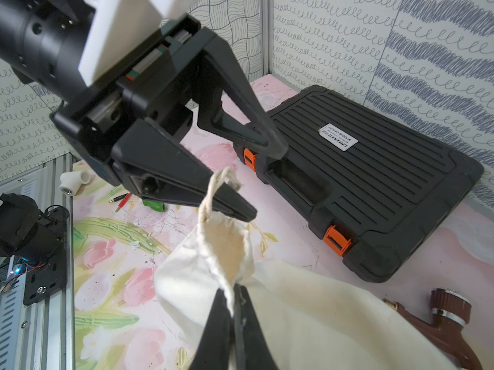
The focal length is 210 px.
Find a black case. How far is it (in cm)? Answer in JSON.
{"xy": [385, 189], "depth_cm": 33.6}
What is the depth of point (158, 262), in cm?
40.2
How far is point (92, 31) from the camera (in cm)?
9.4
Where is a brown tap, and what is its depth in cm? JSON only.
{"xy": [449, 305], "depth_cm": 27.6}
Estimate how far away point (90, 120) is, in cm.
9.7
